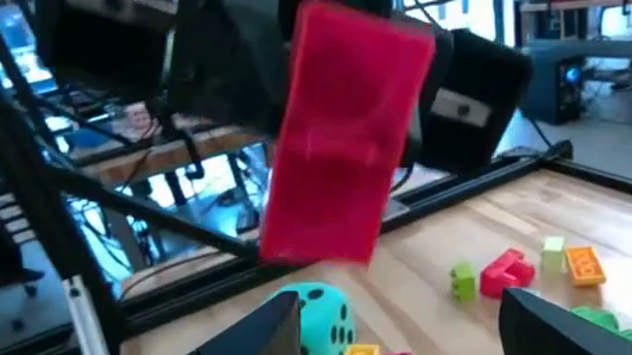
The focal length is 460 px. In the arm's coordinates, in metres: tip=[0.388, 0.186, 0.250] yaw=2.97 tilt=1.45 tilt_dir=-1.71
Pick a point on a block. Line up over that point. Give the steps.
Block: at (339, 129)
Going straight down, the gripper lands: below the image
Offset right in the image ~ -0.007 m
Offset up in the image ~ 0.020 m
Image right, in the arm's axes = (cos(yaw), sin(yaw)) = (cos(2.97), sin(2.97)) = (-0.985, 0.171)
Image up, in the arm's axes = (-sin(yaw), cos(yaw)) = (-0.171, -0.985)
Move = offset right * image right + offset up * image up = -0.007 * (-0.985, 0.171) + 0.020 * (-0.171, -0.985) = (0.003, -0.021) m
Target = tip + move = (0.388, 0.186) + (0.003, -0.021) = (0.391, 0.165) m
Distance to move = sqrt(0.003**2 + (-0.021)**2) = 0.021 m
Lined up already (within 0.02 m)? 0.021 >= 0.02, so no
